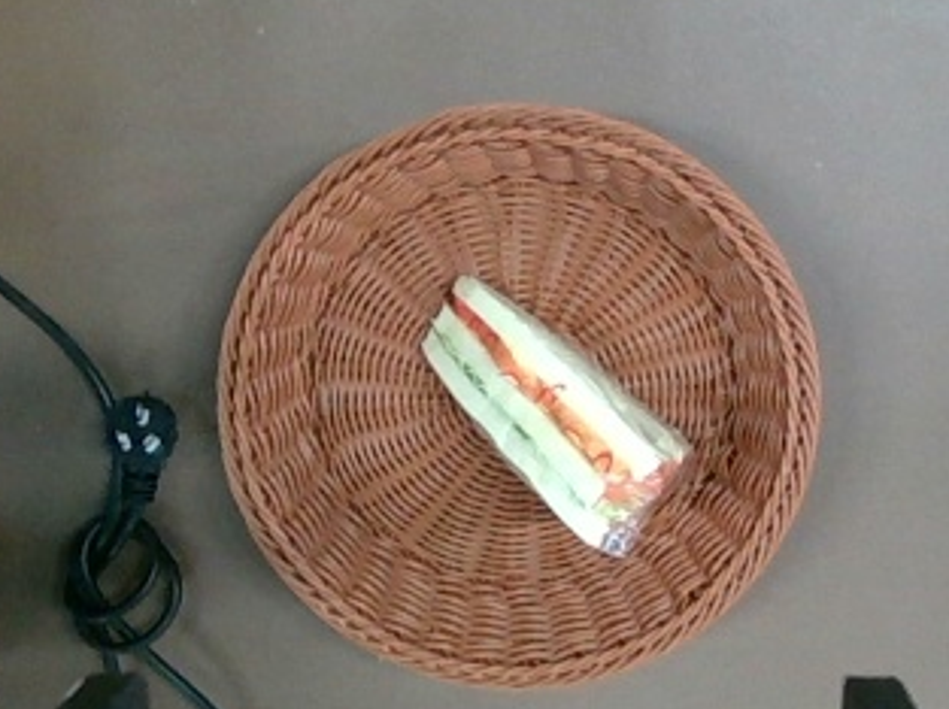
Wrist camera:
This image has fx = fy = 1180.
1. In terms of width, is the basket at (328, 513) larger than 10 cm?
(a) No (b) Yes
(b) Yes
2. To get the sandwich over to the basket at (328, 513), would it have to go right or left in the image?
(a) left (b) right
(a) left
